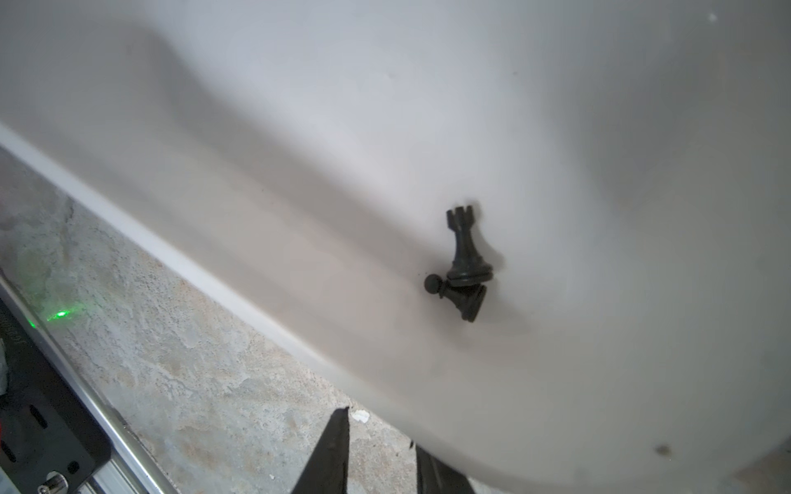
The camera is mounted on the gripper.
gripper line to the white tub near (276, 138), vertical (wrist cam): 8 cm up
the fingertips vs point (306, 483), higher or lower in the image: higher
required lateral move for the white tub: left
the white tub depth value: 12 cm
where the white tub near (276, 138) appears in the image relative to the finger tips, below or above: above
